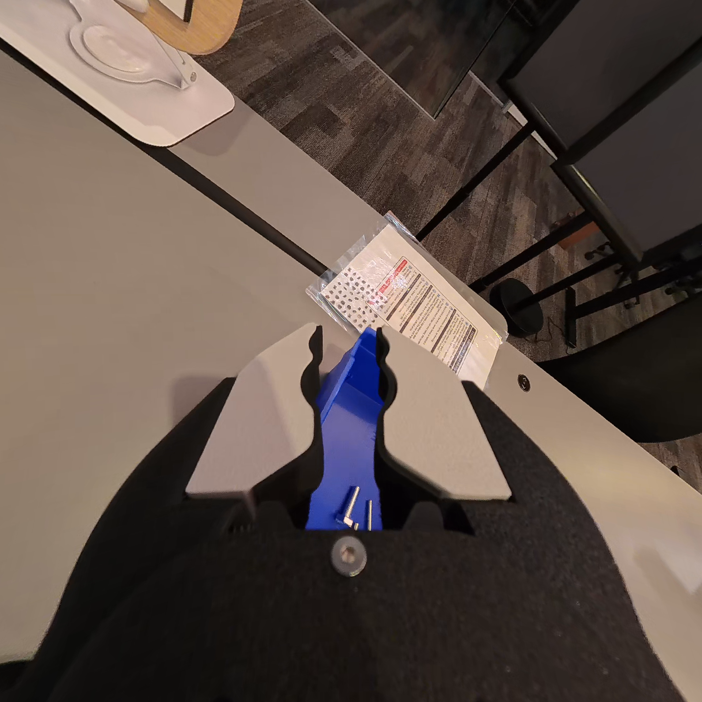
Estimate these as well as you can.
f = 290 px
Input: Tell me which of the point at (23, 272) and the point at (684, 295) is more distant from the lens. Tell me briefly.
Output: Probably the point at (684, 295).
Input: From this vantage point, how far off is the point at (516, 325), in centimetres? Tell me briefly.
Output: About 170.7 centimeters from the camera.
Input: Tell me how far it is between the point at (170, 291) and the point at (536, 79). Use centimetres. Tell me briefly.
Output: I'd say 84.1 centimeters.
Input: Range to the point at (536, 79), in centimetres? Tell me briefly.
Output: 62.6 centimeters or so.
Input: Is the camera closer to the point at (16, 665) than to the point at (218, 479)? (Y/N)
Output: N.
